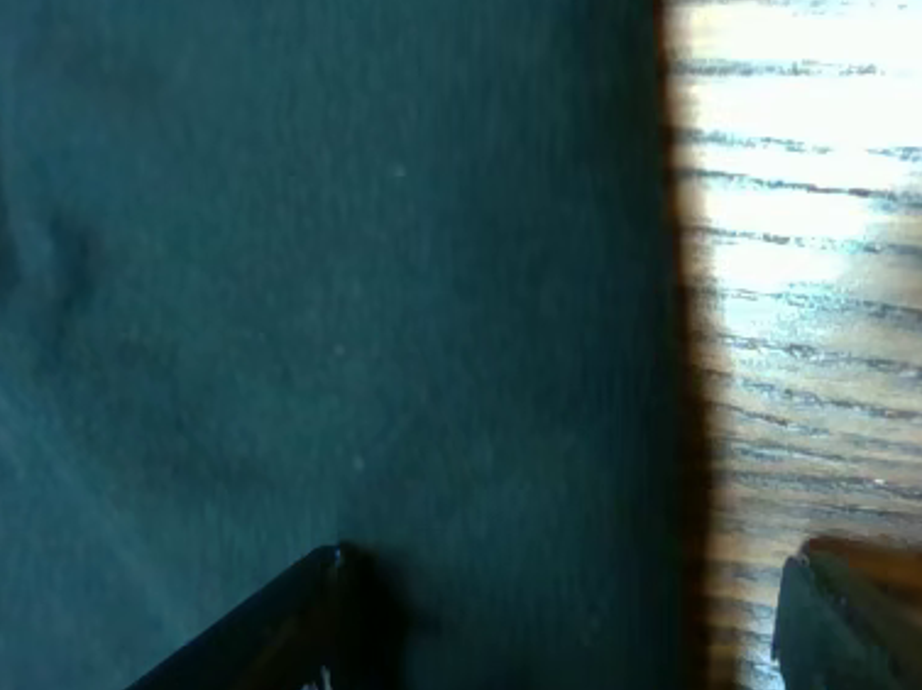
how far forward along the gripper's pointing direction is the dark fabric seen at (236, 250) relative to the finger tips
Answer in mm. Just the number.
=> 38
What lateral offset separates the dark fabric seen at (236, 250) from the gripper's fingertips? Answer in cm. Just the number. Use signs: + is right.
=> -4.9
